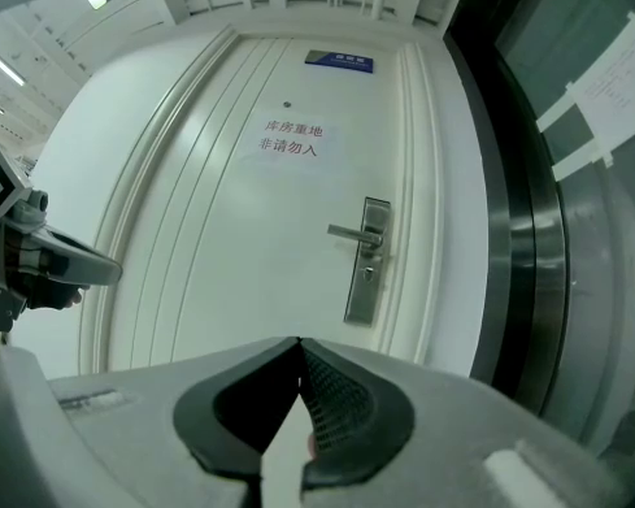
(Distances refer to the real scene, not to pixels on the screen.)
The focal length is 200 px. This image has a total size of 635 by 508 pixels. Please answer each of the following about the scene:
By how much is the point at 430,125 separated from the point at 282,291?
675 mm

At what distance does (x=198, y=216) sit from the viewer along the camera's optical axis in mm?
504

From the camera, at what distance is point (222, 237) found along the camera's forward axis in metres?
0.498

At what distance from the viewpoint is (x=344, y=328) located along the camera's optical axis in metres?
0.474

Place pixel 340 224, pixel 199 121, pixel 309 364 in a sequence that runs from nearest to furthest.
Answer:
pixel 309 364, pixel 340 224, pixel 199 121

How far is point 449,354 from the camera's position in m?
0.430

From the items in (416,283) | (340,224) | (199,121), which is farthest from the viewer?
(199,121)

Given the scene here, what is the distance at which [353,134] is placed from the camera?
54.8cm

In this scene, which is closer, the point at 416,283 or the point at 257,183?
the point at 416,283

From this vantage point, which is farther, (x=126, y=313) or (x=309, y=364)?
(x=126, y=313)

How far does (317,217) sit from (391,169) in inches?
10.62

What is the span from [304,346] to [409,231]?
0.454 metres

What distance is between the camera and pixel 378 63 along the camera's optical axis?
0.610 metres

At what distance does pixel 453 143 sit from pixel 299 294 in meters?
0.669

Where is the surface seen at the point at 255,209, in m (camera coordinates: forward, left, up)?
(0.510, 0.171, 0.120)

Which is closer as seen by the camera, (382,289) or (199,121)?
(382,289)

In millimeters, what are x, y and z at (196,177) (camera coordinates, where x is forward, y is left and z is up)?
(520, 379, 237)

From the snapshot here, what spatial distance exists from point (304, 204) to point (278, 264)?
17.4 centimetres

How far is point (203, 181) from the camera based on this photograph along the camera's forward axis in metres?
0.518

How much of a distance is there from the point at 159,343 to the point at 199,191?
478 mm

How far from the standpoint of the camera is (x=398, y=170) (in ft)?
1.741

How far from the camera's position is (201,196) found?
512mm

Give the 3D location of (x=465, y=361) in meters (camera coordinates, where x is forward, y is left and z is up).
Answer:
(0.432, -0.398, -0.294)
